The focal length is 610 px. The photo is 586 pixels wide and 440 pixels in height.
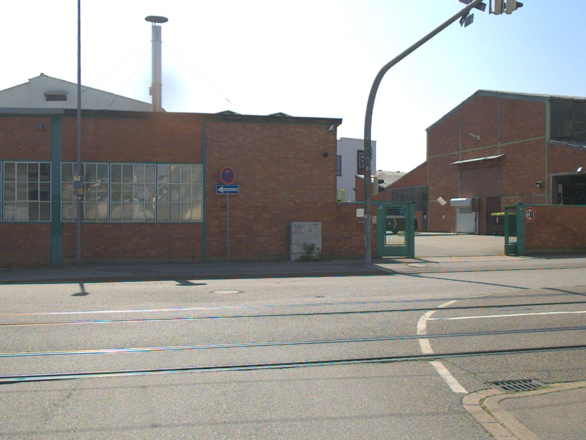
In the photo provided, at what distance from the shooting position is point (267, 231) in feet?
74.1

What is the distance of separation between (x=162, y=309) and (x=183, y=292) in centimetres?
324

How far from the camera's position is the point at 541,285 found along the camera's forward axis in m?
14.5

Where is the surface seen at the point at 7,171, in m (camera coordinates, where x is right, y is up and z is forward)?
(-9.88, 1.59, 20.85)

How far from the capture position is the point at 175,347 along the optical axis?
7467mm

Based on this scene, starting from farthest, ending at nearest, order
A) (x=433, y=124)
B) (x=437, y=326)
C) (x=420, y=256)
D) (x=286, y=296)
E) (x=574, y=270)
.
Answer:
(x=433, y=124), (x=420, y=256), (x=574, y=270), (x=286, y=296), (x=437, y=326)

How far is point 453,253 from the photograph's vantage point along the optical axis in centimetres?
2590

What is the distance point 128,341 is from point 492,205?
34.2m

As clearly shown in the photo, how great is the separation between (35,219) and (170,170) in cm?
558

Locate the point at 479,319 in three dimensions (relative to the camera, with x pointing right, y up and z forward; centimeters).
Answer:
(276, -140, 919)

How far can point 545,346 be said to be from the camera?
7360mm

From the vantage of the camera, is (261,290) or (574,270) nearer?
(261,290)

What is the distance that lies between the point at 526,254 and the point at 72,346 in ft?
72.1

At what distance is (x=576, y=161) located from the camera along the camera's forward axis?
3225 centimetres

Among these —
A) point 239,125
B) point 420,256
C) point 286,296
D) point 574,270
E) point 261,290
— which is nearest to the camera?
point 286,296

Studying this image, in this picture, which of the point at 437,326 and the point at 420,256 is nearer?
the point at 437,326

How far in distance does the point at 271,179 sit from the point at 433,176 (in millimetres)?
24825

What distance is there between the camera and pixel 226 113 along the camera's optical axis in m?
24.3

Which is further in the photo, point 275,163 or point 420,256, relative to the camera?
point 420,256

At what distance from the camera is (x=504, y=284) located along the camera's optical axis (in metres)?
14.9

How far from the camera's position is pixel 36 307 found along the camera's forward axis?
11127mm

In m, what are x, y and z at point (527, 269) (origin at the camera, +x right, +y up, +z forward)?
(7.99, -1.60, 21.14)

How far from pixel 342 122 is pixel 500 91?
19149 mm
